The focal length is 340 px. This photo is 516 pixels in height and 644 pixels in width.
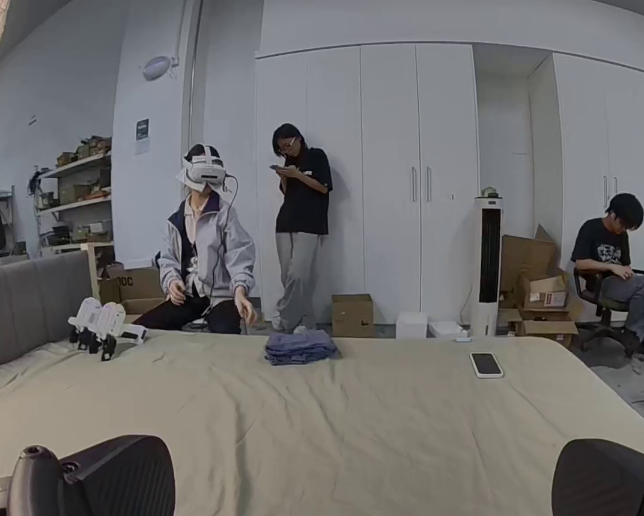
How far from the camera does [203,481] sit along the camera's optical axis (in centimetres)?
50.1

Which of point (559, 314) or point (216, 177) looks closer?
point (216, 177)

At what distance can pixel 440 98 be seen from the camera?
2380 millimetres

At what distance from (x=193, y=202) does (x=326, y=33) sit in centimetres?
199.9

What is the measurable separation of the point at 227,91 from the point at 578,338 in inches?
151.28

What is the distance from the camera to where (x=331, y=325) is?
273.3 cm

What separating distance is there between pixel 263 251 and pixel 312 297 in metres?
0.60

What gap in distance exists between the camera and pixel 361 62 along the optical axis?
98.07 inches

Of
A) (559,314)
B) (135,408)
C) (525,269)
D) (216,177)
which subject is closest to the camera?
(135,408)

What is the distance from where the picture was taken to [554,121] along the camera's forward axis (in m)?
2.28

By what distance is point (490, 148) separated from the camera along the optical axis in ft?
9.65

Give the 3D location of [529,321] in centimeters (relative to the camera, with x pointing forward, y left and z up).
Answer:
(199.1, -139.6, -42.3)

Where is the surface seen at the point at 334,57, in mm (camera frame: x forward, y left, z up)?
(2534, -66, 1664)

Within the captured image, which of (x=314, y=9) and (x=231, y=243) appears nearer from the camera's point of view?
(x=231, y=243)

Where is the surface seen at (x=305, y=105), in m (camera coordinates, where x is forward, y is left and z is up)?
(2.642, 0.158, 1.250)

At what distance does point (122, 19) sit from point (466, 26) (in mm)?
4393

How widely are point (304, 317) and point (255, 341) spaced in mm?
1423

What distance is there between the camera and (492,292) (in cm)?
215.0

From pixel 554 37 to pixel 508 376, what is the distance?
116.44 inches

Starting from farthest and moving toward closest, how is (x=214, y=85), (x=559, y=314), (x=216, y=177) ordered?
1. (x=214, y=85)
2. (x=559, y=314)
3. (x=216, y=177)

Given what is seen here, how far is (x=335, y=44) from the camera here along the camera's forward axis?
2.53 m

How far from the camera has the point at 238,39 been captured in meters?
3.12

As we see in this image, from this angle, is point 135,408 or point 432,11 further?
point 432,11
